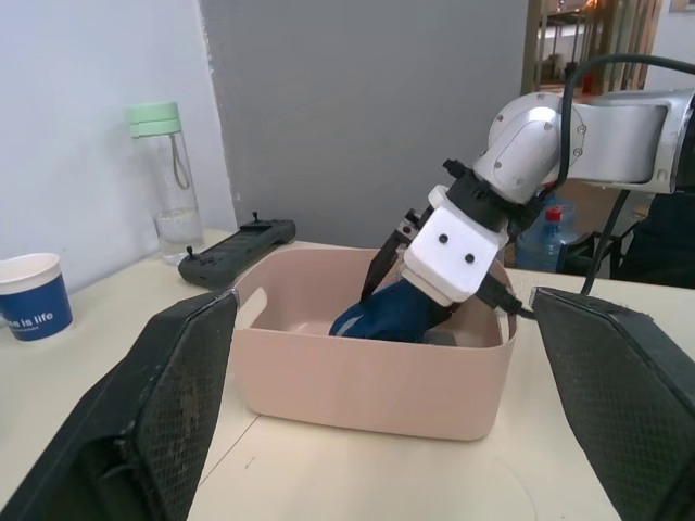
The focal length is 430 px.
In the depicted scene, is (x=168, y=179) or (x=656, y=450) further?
(x=168, y=179)

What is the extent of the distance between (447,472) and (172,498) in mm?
291

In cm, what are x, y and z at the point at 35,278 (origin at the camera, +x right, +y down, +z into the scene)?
(-35.1, 2.2, 48.2)

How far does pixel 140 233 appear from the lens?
28.37 inches

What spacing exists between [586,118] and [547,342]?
22.2 cm

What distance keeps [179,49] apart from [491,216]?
69.6cm

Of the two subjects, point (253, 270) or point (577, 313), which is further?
point (253, 270)

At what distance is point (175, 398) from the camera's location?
66 millimetres

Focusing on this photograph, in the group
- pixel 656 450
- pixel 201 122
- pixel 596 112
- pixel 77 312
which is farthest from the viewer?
pixel 201 122

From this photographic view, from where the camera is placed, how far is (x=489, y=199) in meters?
0.28

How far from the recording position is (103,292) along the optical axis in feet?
2.05

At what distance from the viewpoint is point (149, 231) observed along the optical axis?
73.5cm

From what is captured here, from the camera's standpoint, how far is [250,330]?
32.6cm

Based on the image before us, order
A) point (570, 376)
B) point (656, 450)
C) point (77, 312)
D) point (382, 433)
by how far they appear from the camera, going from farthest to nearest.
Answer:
point (77, 312), point (382, 433), point (570, 376), point (656, 450)

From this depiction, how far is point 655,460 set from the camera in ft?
0.21

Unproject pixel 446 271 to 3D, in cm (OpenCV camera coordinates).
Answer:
(5.9, 0.7, 25.1)

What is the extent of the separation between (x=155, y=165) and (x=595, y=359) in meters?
0.70

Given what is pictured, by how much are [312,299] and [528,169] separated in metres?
0.28

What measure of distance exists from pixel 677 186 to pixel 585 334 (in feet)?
0.80

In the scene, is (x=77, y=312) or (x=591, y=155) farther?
(x=77, y=312)

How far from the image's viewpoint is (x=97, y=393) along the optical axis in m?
0.06

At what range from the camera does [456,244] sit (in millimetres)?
260

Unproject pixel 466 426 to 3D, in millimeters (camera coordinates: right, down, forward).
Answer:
(91, 126, 321)
